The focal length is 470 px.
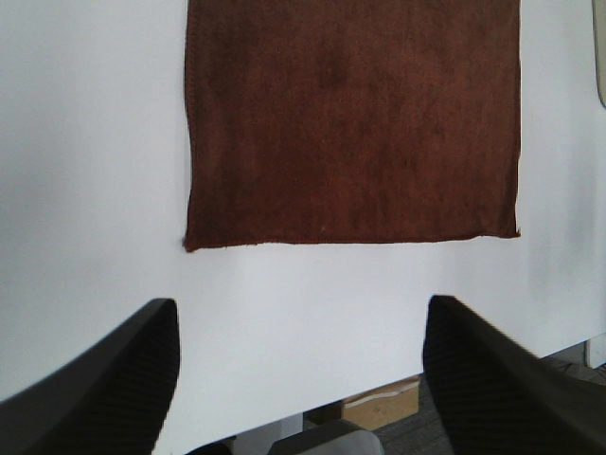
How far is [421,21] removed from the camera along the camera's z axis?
34.8 centimetres

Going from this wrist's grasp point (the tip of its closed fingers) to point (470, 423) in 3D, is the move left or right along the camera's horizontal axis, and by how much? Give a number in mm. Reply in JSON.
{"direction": "right", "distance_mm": 34}

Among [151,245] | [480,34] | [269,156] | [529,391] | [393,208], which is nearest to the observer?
[529,391]

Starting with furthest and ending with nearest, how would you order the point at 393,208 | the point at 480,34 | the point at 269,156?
the point at 480,34 > the point at 393,208 > the point at 269,156

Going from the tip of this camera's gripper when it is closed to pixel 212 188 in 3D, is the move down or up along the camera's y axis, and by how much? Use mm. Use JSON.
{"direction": "up", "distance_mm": 41}

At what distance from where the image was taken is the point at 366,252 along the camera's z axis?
1.033 ft

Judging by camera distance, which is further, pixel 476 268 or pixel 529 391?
pixel 476 268

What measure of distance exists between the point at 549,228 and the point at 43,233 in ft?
1.56

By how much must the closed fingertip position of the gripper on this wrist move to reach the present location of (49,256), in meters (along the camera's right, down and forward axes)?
(-0.102, -0.012, 0.070)

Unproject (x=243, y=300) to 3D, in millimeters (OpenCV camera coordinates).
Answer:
(-31, 50, 251)

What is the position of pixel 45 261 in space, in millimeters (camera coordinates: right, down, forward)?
(-103, 22, 189)

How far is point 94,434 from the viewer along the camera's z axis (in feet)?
0.24

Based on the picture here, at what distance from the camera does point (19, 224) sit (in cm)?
18.4

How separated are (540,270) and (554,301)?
0.05 meters

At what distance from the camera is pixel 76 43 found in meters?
0.20

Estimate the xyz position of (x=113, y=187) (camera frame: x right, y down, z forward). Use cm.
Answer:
(-8.3, -0.9, 20.7)

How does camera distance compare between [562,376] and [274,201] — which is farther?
[274,201]

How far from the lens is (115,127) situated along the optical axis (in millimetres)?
207

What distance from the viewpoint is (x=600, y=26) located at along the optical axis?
56.9 centimetres

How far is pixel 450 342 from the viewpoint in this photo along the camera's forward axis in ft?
0.34

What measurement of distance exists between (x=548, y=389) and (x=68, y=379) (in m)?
0.08

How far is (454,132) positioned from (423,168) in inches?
2.01

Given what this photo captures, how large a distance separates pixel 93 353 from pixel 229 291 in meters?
0.16

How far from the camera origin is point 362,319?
313 mm

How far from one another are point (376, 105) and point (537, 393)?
26.2 centimetres

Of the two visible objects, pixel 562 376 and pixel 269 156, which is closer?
pixel 562 376

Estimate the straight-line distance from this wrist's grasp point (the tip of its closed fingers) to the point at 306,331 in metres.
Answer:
0.17
